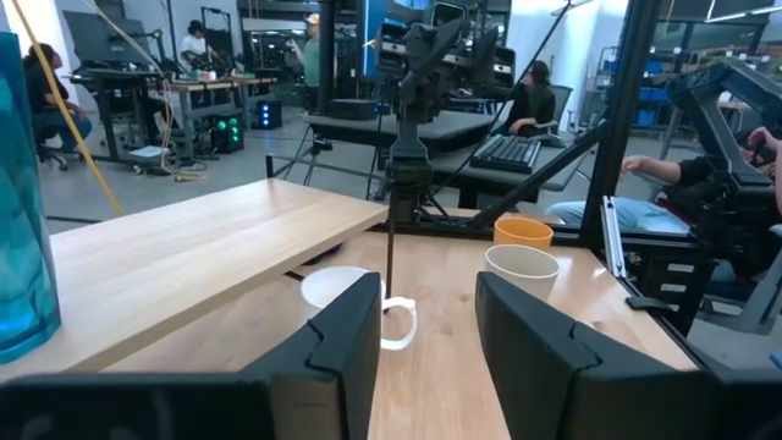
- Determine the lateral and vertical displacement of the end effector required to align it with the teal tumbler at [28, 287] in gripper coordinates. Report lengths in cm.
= left by 20.3, down by 4.7
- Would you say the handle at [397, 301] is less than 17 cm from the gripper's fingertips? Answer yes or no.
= No
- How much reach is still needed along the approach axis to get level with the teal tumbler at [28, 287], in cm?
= 8.6
